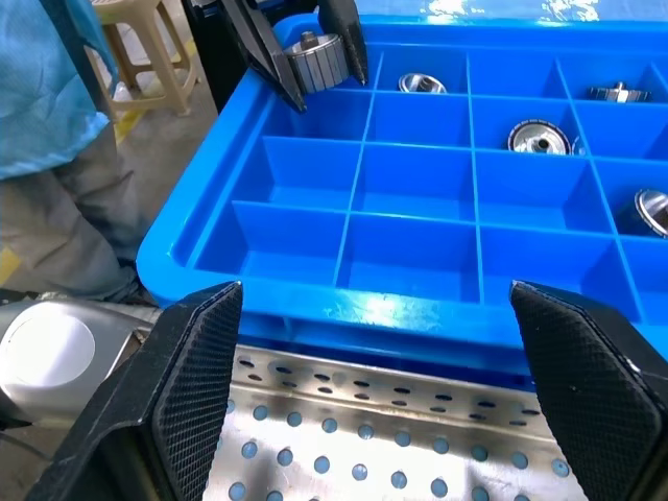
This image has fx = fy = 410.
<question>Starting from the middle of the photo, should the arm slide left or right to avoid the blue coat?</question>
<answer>Right.</answer>
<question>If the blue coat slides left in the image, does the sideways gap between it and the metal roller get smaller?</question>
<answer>No.</answer>
